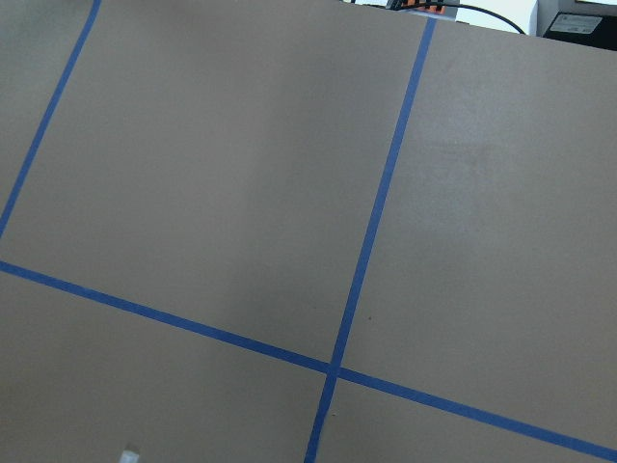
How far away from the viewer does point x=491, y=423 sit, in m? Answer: 0.403m.
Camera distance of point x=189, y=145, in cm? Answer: 49.6cm.
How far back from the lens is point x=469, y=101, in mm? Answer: 477mm.
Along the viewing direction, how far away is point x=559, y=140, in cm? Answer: 45.8cm.
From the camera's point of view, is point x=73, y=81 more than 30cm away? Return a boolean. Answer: True
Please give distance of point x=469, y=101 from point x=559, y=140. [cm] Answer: 9.9cm.
